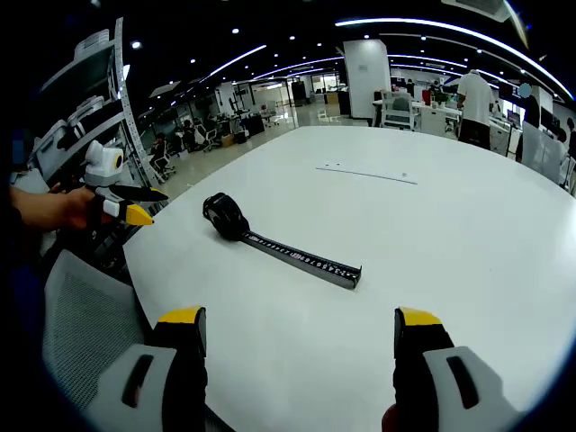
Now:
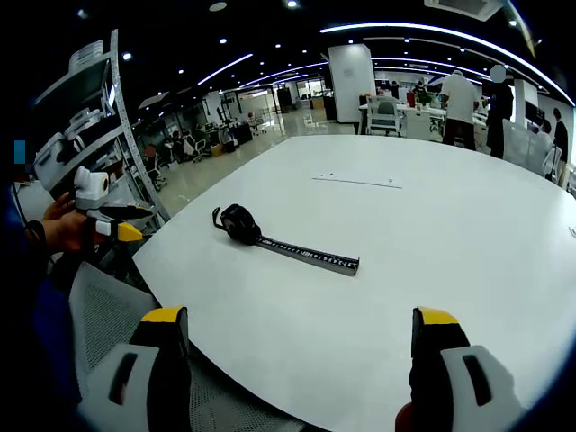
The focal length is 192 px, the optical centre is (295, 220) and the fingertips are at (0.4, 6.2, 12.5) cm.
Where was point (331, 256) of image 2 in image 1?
[326, 262]
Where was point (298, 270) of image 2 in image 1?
[286, 276]
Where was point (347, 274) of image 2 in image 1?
[346, 287]
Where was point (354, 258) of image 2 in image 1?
[354, 267]
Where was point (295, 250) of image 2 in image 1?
[284, 251]
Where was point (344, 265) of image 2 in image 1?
[341, 275]
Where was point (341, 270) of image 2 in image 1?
[339, 281]
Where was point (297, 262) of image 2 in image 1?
[286, 266]
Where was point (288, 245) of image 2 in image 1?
[277, 243]
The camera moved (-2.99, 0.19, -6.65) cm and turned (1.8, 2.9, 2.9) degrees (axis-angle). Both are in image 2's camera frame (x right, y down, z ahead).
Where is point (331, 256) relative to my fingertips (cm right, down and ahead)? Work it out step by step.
In image 1: (326, 262)
Lens distortion: too large to triangulate
Depth by eye: about 33.9 cm
Right of the camera: about 6.5 cm
Down from the camera: about 6.6 cm
Offset = (right, down, depth) - fingertips = (6.5, 6.6, 33.9) - (0.4, 6.2, 12.5) = (6.1, 0.4, 21.4) cm
Between the fingers? no
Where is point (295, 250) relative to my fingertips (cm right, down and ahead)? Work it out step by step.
In image 1: (284, 251)
Lens distortion: small
With the camera's turn undone = (284, 251) rotated by (-1.8, -2.9, -2.9) degrees = (276, 258)
Parallax in x = 276 - 295 = -19 px
Pixels from centre = 276 - 295 = -19 px
Depth = (focal length * move right - pixels from centre * move ahead) / parallax = (192 * (-2.99) - (-19) * (-6.65)) / (-19) = (-574.08 - 126.35) / (-19) = -700.43 / (-19) = 36.9 cm
Right of the camera = (x - centre x) * depth / focal length = (295 - 295) * 36.9 / 192 = 0.0 cm
Down from the camera = (y - centre y) * depth / focal length = (250 - 220) * 36.9 / 192 = 5.8 cm
Offset = (right, down, depth) - fingertips = (0.0, 5.8, 36.9) - (0.4, 6.2, 12.5) = (-0.4, -0.4, 24.4) cm
Between the fingers? no
